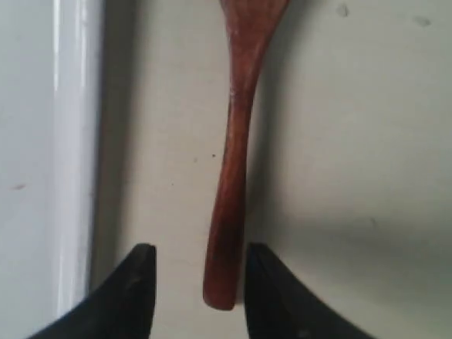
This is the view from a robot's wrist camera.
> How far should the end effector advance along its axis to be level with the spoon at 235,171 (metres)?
0.029 metres in the pointing direction.
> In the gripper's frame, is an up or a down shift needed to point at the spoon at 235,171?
You'd move up.
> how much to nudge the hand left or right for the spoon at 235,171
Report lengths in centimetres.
It comes to 1.3 centimetres right.
